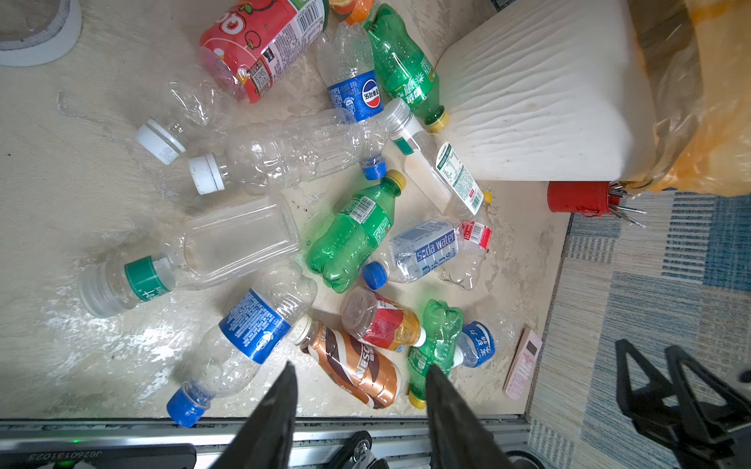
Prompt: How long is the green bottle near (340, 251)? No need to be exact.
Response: About 16 centimetres.

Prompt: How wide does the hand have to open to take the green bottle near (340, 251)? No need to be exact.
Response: About 6 centimetres.

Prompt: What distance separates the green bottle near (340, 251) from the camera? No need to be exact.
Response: About 29 centimetres.

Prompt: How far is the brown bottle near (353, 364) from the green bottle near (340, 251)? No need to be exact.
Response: About 13 centimetres.

